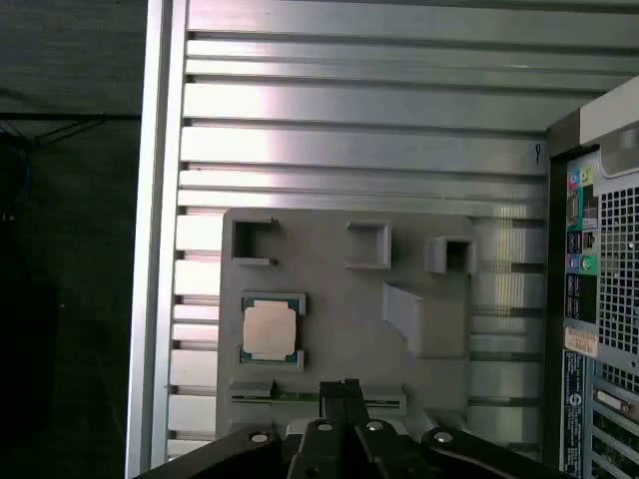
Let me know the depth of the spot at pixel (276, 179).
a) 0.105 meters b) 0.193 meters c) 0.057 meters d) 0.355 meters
d

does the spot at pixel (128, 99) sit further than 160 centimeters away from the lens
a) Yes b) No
b

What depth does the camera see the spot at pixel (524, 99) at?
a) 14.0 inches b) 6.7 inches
a

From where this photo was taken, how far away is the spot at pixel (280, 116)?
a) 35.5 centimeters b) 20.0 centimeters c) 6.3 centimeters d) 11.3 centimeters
a

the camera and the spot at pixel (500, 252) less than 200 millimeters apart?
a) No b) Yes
a

